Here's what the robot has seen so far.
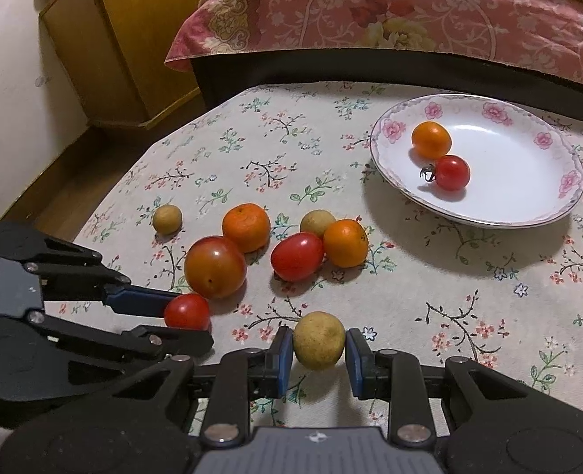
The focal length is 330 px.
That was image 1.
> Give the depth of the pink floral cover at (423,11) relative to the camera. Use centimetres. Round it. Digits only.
29
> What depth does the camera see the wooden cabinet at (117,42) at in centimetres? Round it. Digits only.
64
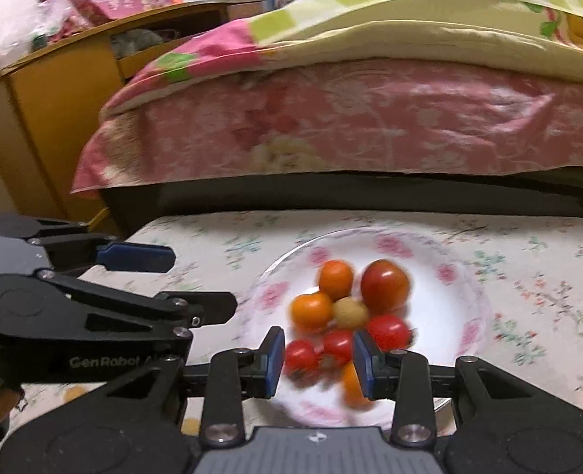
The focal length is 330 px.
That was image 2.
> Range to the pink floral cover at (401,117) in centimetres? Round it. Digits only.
29
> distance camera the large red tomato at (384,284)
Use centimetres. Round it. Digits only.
23
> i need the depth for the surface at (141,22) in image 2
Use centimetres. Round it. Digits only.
80
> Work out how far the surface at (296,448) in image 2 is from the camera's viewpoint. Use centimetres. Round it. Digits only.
5
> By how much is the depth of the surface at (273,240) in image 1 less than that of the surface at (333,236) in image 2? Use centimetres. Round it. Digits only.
5
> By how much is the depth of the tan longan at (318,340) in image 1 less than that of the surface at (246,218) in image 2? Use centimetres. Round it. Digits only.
27
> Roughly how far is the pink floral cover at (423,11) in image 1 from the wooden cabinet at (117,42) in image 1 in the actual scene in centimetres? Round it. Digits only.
73
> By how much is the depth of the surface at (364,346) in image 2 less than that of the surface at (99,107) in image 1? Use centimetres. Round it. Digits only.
79
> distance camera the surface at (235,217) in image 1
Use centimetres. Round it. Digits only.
23
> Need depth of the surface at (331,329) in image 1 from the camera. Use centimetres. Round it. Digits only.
14
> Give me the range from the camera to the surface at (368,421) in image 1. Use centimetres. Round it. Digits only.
15
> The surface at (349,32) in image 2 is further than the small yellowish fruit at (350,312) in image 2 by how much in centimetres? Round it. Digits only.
4
